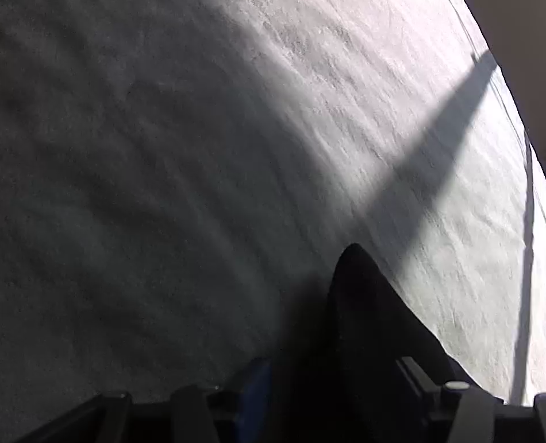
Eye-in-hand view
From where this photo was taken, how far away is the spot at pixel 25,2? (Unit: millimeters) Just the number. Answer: 125
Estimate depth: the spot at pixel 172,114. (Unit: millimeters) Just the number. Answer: 164
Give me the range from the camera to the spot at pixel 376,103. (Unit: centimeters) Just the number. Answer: 31.4
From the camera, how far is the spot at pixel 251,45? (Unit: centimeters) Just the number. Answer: 22.0
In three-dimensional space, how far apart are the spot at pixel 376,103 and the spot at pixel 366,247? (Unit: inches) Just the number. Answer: 5.1
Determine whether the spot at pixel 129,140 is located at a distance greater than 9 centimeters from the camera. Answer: yes
